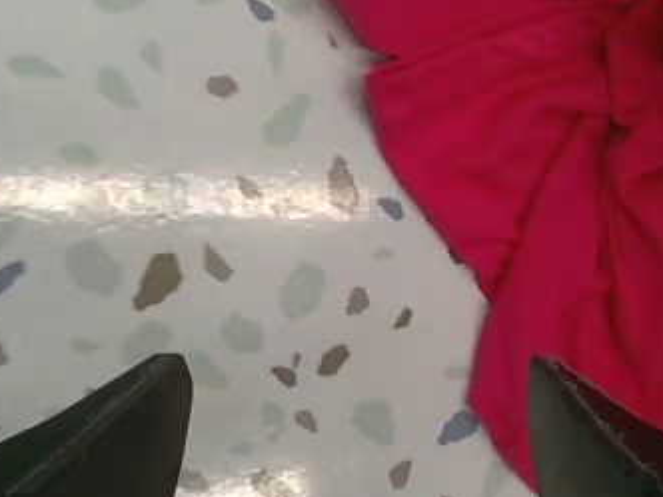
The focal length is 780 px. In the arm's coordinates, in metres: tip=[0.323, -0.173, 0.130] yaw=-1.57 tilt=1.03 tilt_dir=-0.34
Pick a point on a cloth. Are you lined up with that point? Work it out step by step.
Cloth: pixel (658, 146)
Going straight down, the gripper lands at: (187, 352)
Offset right in the image ≈ 0.184 m
Offset up in the image ≈ 0.083 m
Image right, in the arm's axes = (cos(yaw), sin(yaw)) = (cos(-1.57), sin(-1.57)) = (0.001, -1.000)
Image up, in the arm's axes = (-sin(yaw), cos(yaw)) = (1.000, 0.001)
Move = offset right × image right + offset up × image up = 0.184 × (0.001, -1.000) + 0.083 × (1.000, 0.001) = (0.083, -0.184) m
New position = tip + move = (0.323, -0.173) + (0.083, -0.184) = (0.406, -0.357) m
Distance to move = √(0.083² + (-0.184)²) = 0.202 m
Lined up (within 0.02 m)? 0.202 ≥ 0.02, so no
